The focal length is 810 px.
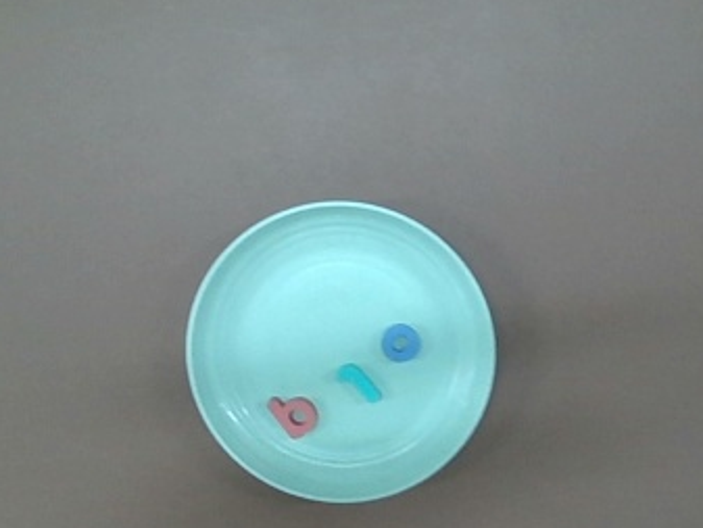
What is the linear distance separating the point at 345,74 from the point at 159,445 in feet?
0.903

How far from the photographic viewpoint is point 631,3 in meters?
0.516

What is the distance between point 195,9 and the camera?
523mm

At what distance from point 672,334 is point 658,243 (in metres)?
0.062

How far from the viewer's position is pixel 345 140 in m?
0.528

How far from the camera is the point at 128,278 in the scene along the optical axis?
1.768 feet

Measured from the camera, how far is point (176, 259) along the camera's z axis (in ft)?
1.762

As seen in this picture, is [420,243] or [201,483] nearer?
[420,243]

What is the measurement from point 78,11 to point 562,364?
1.255 feet

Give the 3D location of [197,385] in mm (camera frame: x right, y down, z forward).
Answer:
(-99, 79, 518)

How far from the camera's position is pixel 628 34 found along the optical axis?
51.7cm

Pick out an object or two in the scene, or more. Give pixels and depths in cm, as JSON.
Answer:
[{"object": "green plate", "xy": [313, 280], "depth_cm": 53.1}]

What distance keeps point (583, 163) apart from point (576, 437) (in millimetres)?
182

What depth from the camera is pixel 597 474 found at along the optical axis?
541mm

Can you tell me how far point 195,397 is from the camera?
517 mm

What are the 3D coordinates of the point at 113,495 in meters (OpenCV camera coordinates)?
(-0.166, 0.162, 0.552)
